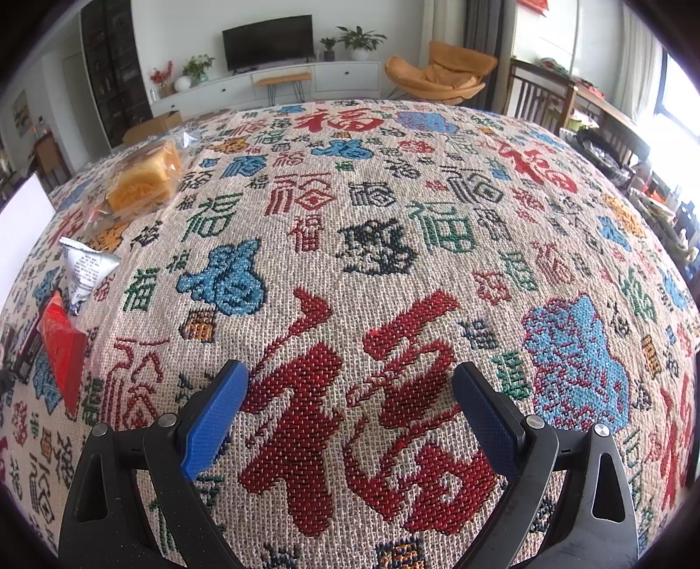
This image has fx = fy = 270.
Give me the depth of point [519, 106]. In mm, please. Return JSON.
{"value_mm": 1397}
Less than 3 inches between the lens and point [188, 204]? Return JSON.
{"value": false}
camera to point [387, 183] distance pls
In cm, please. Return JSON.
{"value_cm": 20.0}
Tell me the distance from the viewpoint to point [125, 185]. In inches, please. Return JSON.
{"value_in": 6.3}
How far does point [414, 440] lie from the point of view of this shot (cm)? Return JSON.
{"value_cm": 9.3}
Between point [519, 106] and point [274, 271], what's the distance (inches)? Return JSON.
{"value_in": 91.6}
